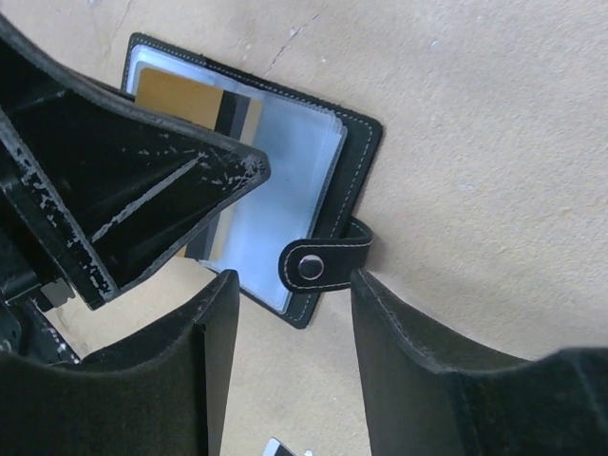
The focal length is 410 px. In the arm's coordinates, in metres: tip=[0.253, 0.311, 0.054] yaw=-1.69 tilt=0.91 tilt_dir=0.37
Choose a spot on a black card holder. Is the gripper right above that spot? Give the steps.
Black card holder: at (316, 261)
Spot straight below the gripper: (300, 274)
Error right in the picture ≈ 0.003 m
Error up in the picture ≈ 0.004 m
Picture right, in the arm's axes = (cos(yaw), sin(yaw)) = (cos(-1.69), sin(-1.69)) = (-0.119, -0.993)
Picture up, in the arm's axes = (-sin(yaw), cos(yaw)) = (0.993, -0.119)
Move = error right × picture right + error up × picture up = 0.003 × (-0.119, -0.993) + 0.004 × (0.993, -0.119) = (0.004, -0.003) m
Target = tip + move = (0.253, 0.311) + (0.004, -0.003) = (0.257, 0.308) m
Length of the move = √(0.004² + (-0.003)²) = 0.005 m
Lined up (within 0.02 m)? 0.005 < 0.02, so yes
